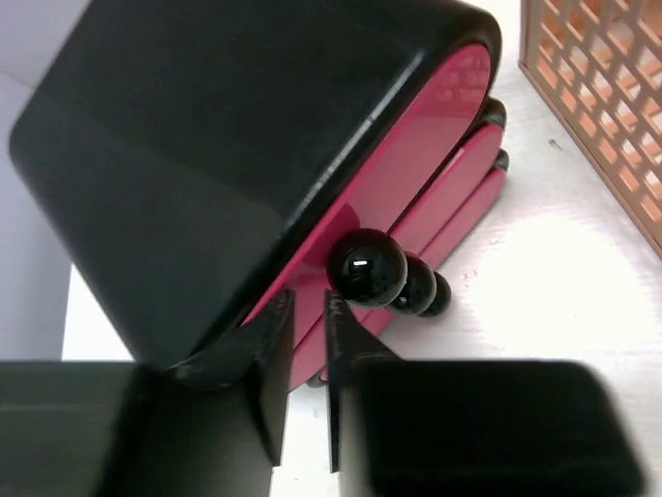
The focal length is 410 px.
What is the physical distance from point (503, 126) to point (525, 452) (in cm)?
20.9

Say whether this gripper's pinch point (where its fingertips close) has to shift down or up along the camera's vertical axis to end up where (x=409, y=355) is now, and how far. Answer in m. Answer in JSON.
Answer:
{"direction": "down", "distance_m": 0.057}

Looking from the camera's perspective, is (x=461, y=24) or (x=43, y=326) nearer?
(x=461, y=24)

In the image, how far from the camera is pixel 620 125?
8.21 inches

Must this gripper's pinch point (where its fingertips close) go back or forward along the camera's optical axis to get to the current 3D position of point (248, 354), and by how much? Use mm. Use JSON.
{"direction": "back", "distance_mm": 64}

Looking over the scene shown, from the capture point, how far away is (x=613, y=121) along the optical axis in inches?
8.37

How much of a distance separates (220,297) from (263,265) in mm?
20

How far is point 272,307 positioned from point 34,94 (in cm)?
20.1

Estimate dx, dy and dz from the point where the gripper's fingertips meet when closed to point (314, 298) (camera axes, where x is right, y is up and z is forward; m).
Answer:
(0.002, -0.003, 0.023)

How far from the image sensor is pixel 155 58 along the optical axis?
18.2cm

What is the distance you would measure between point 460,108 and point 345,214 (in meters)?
0.07

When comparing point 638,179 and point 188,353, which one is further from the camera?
point 638,179

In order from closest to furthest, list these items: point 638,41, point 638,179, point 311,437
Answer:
point 638,41
point 638,179
point 311,437

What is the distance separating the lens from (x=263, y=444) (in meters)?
0.08

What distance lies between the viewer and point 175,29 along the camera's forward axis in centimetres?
18.0

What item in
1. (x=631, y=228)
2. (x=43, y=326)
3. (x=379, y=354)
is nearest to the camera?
(x=379, y=354)

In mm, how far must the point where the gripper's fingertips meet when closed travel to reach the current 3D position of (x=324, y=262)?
16

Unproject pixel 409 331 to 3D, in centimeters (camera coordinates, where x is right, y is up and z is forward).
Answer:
(6.2, -5.7, 29.4)

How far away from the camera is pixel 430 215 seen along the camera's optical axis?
8.40 inches

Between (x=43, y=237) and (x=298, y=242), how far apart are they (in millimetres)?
496

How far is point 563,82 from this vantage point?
24.3cm

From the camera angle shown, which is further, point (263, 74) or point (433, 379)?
point (263, 74)

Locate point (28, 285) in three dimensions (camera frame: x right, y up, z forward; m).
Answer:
(-0.351, -0.039, 0.478)

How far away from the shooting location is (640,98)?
18.1 cm

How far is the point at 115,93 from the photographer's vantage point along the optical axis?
7.47 inches

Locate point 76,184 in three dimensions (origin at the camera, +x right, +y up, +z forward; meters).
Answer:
(-0.119, 0.032, 0.193)

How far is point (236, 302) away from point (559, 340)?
214mm
